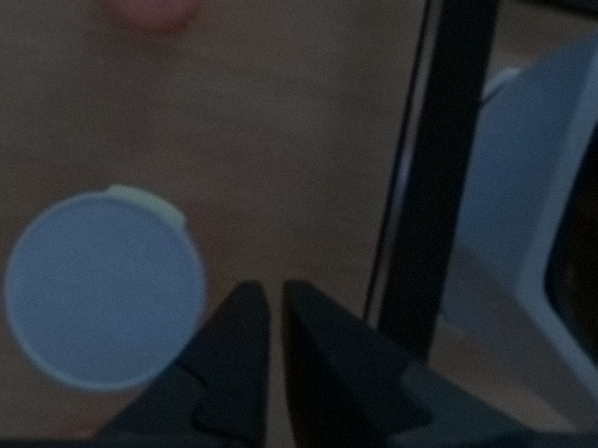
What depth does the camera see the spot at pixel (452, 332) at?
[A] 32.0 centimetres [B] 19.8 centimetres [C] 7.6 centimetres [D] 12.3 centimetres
[A] 32.0 centimetres
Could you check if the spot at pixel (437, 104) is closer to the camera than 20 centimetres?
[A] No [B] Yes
[B] Yes
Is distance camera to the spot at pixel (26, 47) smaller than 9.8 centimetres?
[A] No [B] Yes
[A] No
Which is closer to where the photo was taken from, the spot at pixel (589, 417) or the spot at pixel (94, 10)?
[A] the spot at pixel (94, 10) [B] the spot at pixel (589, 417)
[A] the spot at pixel (94, 10)
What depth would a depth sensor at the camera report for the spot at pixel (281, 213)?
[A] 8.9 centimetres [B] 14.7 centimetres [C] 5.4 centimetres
[B] 14.7 centimetres
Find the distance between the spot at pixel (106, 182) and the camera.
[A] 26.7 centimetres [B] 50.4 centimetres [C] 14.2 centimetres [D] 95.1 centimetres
[C] 14.2 centimetres
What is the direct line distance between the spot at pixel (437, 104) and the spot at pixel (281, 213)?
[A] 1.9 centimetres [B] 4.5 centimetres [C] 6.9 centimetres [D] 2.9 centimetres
[B] 4.5 centimetres
